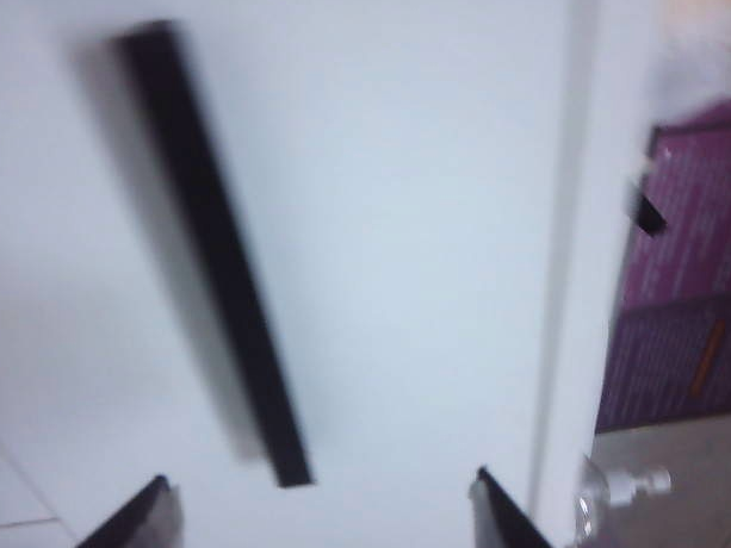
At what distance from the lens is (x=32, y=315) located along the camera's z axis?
16.6 cm

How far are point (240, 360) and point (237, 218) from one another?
0.164 feet

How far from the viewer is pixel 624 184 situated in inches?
6.26

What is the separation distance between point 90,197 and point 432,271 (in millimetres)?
99

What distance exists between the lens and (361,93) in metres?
0.136

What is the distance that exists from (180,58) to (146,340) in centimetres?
9.5

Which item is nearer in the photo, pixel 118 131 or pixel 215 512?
pixel 118 131

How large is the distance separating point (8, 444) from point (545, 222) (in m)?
0.201

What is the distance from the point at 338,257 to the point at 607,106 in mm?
86

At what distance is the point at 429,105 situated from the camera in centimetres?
14.0

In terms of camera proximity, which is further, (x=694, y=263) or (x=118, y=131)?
(x=694, y=263)

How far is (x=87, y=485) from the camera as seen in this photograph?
0.214 metres

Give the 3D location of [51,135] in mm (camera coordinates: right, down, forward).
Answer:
(-77, -34, 135)

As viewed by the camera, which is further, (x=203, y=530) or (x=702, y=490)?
(x=702, y=490)

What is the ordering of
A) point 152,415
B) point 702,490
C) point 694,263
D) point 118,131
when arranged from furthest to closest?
point 702,490
point 694,263
point 152,415
point 118,131

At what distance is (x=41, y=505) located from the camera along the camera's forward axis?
219 millimetres

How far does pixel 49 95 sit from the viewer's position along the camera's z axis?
130 mm

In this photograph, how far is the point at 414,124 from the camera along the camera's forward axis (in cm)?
14.2

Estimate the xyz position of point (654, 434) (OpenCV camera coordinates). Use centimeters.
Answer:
(76.5, 42.6, 143.5)

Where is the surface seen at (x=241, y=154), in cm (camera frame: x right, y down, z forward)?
(-3.2, -3.1, 14.2)

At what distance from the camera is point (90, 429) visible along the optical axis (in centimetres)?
19.6

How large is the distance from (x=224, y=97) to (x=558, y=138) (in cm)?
8.9

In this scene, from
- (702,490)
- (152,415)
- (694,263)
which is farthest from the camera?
(702,490)
